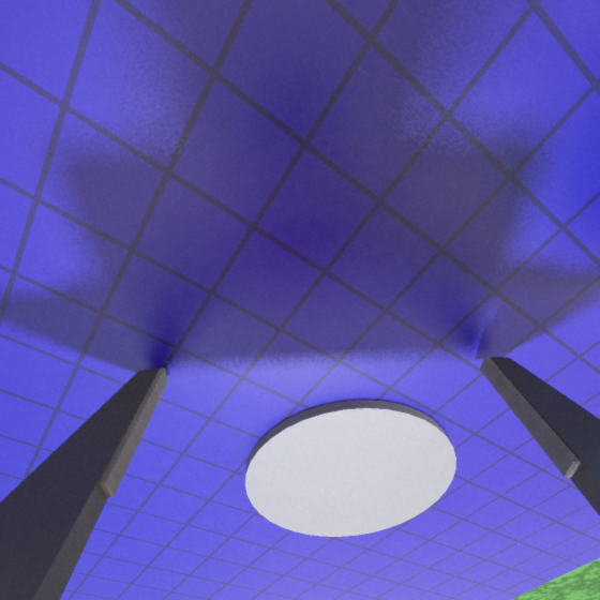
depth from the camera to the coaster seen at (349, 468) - 0.132 meters
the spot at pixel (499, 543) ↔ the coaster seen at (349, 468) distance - 0.124 meters
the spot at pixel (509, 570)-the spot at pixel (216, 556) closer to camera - the spot at pixel (216, 556)
